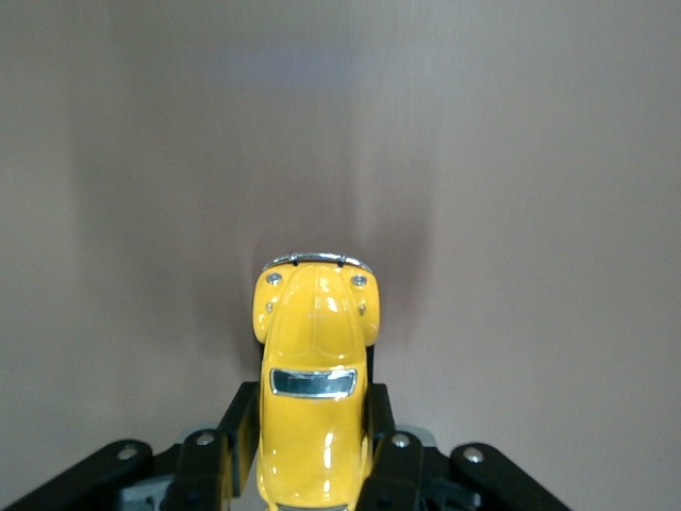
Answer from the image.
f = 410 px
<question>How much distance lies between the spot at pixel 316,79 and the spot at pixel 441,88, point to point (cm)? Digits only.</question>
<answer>4.7</answer>
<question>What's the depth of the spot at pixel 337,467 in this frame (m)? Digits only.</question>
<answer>0.142</answer>
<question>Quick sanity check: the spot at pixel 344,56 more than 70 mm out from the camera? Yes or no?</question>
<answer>Yes</answer>
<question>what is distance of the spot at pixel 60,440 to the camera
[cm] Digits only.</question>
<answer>16.9</answer>
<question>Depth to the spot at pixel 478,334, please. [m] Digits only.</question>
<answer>0.170</answer>
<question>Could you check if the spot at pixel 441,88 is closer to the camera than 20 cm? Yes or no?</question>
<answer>Yes</answer>
